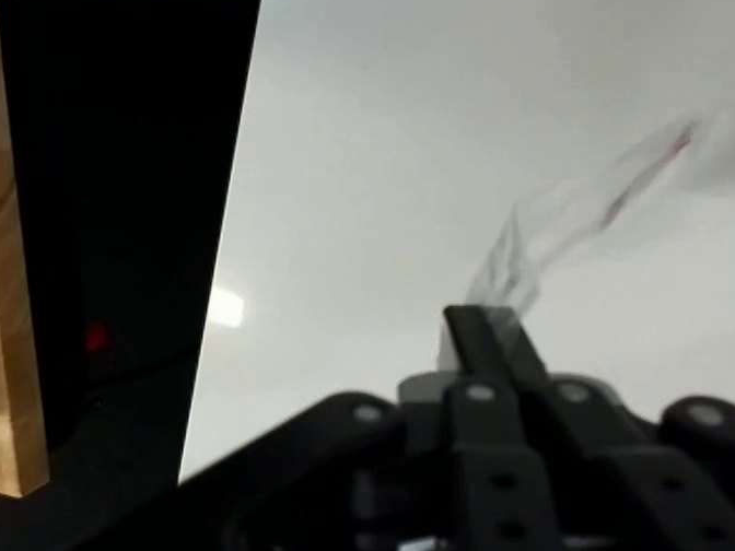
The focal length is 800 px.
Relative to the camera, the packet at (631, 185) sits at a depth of 33 cm.
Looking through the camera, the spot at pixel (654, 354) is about 34 cm away.
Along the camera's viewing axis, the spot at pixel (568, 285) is 35 cm out.
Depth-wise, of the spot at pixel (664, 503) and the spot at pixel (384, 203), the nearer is the spot at pixel (664, 503).
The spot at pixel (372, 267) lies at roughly 38 cm from the camera.
